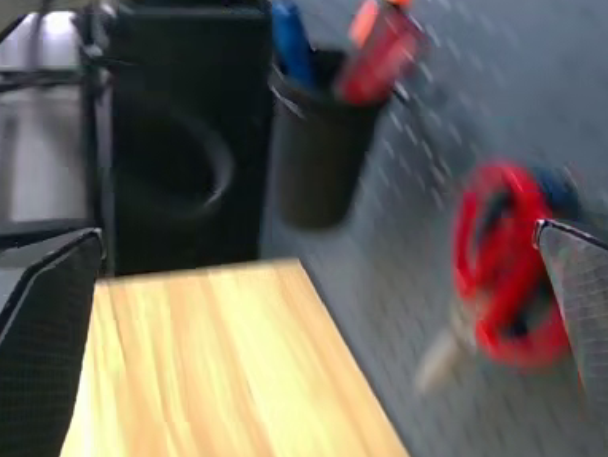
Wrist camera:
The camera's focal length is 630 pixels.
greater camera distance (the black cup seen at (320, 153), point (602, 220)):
the black cup seen at (320, 153)
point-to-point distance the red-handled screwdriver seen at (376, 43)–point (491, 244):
13.6 centimeters
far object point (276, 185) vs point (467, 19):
point (276, 185)
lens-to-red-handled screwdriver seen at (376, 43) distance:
36.6 centimeters
